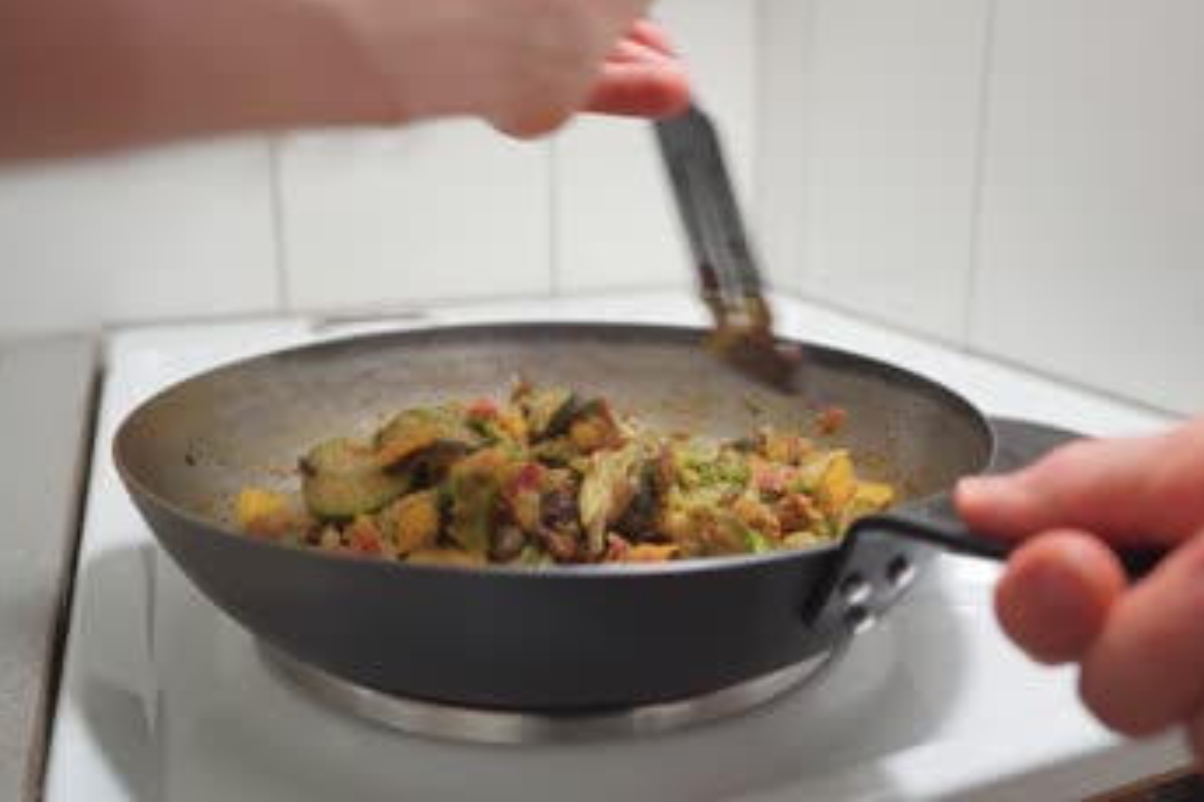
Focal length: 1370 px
Operator: camera to the burner at pixel (526, 719) distance pls
(Unit: m)
Robot: 0.437
Operator: Can you tell how far point (572, 597) is from the camera (m)?
Robot: 0.378
Operator: dist point (572, 597) to the burner at pixel (526, 719) (m)?
Robot: 0.079
Operator: I want to know how far point (474, 621) is from the camera. (Unit: m)
Robot: 0.386
Operator: please estimate depth for point (369, 71)
(Unit: m)
Robot: 0.337
Operator: Let me know the depth of point (547, 674). (Unit: m)
Robot: 0.398
